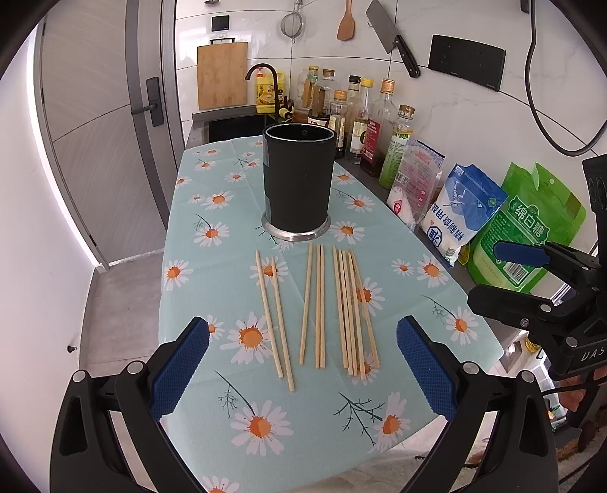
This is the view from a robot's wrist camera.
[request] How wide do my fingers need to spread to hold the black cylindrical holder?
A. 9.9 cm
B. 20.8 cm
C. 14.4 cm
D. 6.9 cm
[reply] A
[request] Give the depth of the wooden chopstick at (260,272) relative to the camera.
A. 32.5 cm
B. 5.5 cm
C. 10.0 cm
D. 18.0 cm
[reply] A
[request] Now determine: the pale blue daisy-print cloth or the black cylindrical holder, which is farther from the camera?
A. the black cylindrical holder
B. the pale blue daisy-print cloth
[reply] A
